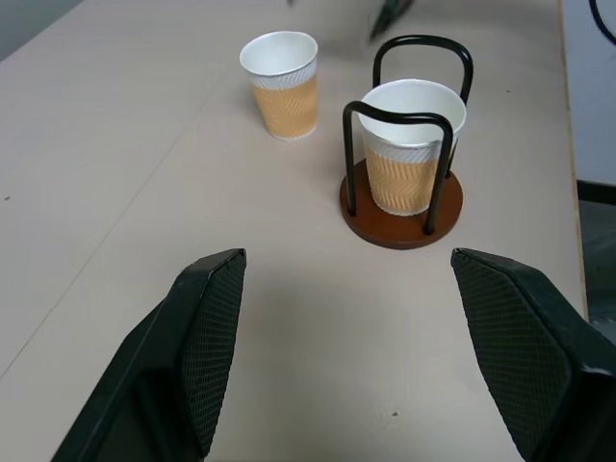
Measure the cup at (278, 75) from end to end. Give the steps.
Real span: about 10.1 cm
Endpoints: (278, 32), (278, 138)
Apparent span = 138 - 32 = 106 px
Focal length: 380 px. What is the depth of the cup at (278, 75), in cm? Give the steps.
Distance from the camera = focal length * real span / apparent span = 380 * 10.1 / 106 = 36.2 cm
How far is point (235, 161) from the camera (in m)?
0.392
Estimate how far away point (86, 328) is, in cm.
31.0
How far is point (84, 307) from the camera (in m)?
0.321
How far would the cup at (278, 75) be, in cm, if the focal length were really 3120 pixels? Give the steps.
Distance from the camera = focal length * real span / apparent span = 3120 * 10.1 / 106 = 297.3 cm
